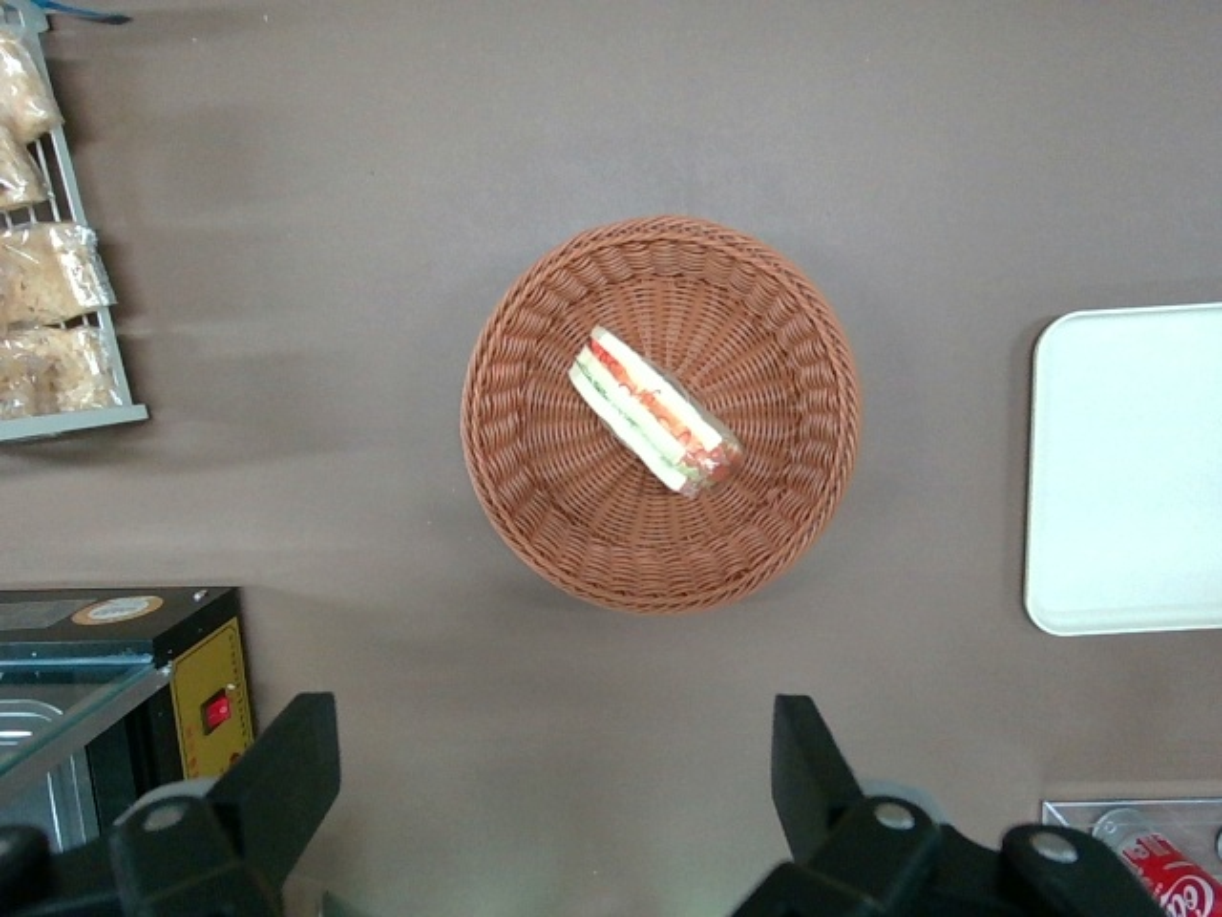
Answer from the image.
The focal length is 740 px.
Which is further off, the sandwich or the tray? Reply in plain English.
Between the tray and the sandwich, the one that lies farther from the camera is the tray.
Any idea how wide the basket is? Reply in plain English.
Side to side, the width of the basket is about 293 millimeters.
